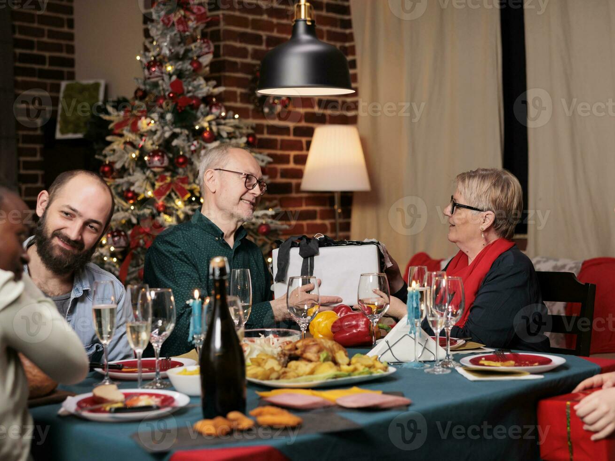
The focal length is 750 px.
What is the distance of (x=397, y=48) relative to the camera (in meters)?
5.14

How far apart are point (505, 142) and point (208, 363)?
376cm

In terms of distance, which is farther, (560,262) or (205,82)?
(205,82)

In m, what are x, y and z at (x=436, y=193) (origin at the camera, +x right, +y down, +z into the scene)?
(0.85, -0.24, 4.91)

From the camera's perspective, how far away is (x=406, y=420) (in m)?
1.43

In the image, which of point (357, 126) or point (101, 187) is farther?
point (357, 126)

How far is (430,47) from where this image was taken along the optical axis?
193 inches

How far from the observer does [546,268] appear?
391 cm

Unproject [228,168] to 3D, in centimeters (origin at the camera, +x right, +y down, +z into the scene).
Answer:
(-32, -25, 300)

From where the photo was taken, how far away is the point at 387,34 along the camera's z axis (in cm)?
515

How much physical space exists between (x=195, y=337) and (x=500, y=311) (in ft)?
3.52

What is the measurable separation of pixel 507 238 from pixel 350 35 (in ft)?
10.2

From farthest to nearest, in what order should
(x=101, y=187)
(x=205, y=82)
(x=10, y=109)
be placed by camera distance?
(x=10, y=109)
(x=205, y=82)
(x=101, y=187)

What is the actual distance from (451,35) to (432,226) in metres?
1.23

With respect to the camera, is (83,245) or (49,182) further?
(49,182)

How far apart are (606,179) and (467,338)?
217cm

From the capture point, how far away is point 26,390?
1314 mm

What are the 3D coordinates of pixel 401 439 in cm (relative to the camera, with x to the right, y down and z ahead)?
(18, 40, 143)

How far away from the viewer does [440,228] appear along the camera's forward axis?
4.89 meters

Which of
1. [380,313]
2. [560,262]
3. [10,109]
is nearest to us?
[380,313]

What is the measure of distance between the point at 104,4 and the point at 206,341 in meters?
5.31

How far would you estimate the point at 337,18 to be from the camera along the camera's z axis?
17.7 ft

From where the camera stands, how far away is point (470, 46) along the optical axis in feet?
15.4
